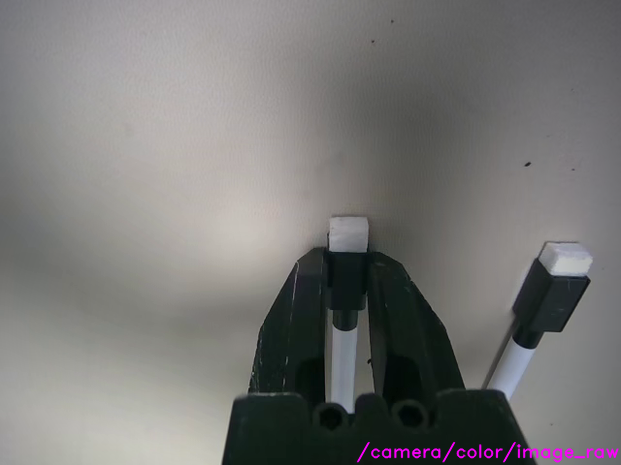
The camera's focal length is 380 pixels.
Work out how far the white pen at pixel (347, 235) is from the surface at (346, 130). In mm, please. 31
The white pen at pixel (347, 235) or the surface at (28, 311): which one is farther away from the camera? surface at (28, 311)
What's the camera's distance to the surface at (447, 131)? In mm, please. 98
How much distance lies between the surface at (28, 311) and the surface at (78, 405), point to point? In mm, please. 60
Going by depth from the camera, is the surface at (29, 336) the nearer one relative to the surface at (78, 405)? yes
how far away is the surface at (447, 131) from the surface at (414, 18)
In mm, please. 28
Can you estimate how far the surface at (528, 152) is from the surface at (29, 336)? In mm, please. 185
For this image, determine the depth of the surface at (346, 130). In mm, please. 99
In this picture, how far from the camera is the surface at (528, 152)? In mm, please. 101
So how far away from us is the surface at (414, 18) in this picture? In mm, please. 86
